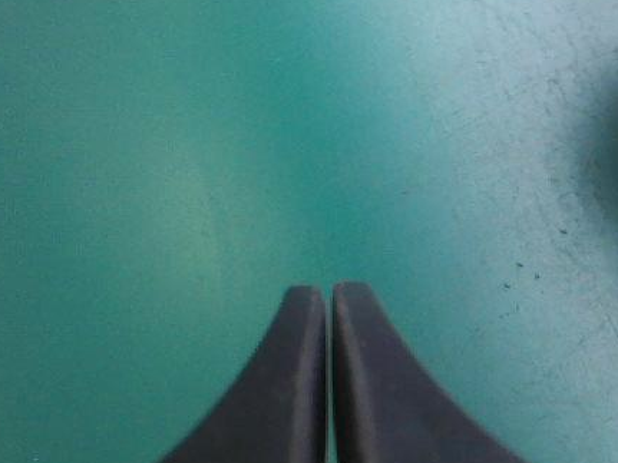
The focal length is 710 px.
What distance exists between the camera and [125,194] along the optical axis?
0.496m

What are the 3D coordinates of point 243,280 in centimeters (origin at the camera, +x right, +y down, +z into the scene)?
(-4.1, 3.0, 44.6)

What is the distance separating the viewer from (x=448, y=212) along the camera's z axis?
0.414m

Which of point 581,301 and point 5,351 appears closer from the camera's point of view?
point 581,301

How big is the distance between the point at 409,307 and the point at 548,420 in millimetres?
90

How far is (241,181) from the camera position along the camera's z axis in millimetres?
468

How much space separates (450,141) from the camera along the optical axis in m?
0.426

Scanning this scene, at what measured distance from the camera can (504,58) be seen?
0.430 m

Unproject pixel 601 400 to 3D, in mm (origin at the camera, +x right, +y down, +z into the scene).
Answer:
(143, 82, 359)

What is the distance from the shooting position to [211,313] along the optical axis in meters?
0.447

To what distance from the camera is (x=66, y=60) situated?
55.5 centimetres

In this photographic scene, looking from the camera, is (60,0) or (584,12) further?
(60,0)

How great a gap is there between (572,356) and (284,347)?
30.9cm

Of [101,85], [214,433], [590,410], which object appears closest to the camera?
[214,433]

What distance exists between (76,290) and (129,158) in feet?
0.317

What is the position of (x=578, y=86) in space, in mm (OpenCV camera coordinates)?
(158, -85, 409)

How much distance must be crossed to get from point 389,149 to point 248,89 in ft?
0.379

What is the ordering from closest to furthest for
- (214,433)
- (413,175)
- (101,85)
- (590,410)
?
(214,433), (590,410), (413,175), (101,85)

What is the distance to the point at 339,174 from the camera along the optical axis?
1.460ft

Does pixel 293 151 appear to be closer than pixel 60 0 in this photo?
Yes

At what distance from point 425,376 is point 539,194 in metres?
0.332

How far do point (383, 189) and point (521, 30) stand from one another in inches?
5.22

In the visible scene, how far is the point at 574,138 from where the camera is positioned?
40.1 centimetres
